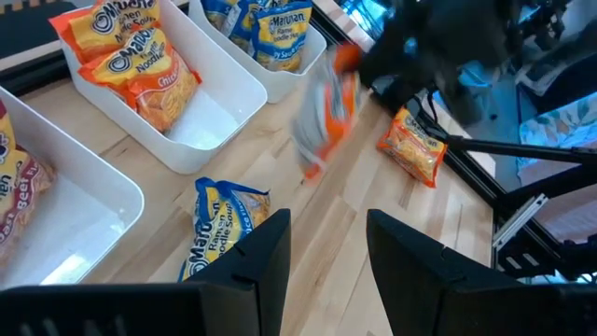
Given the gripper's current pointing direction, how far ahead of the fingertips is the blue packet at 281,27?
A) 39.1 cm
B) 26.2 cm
A
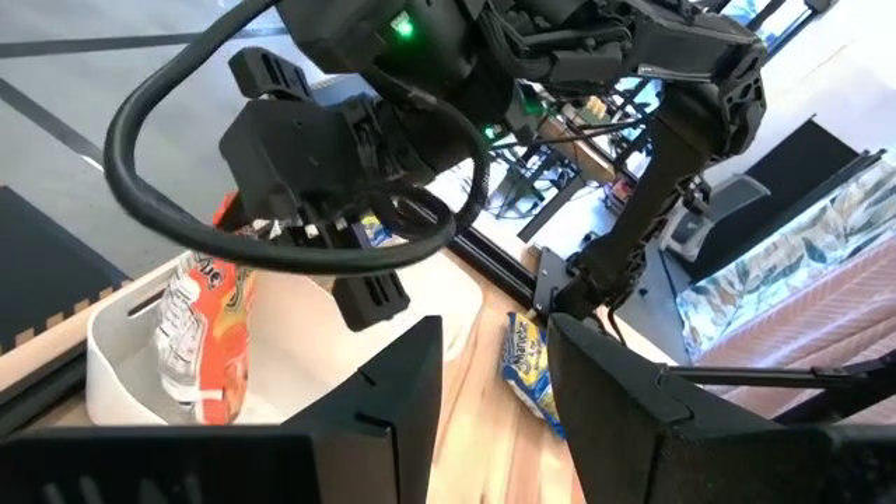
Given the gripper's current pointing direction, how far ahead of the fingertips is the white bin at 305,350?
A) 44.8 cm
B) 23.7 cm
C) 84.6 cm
B
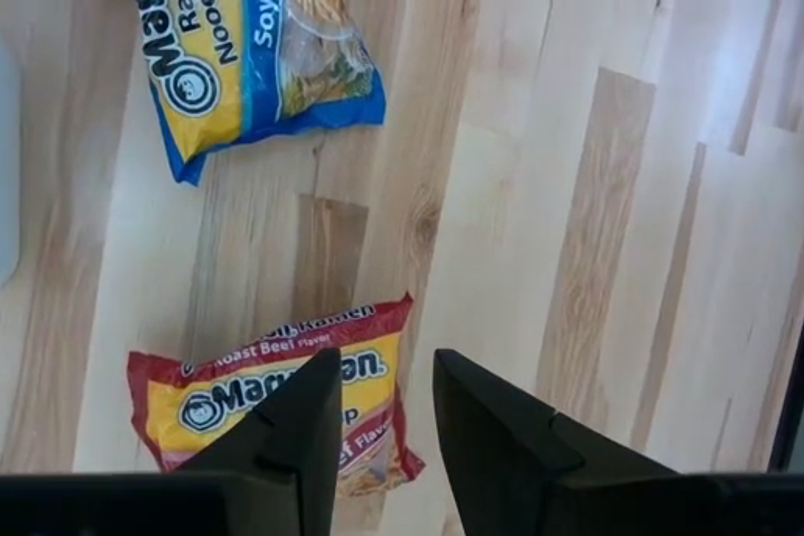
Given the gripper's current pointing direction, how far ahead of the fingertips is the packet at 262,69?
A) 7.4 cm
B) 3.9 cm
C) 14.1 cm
C
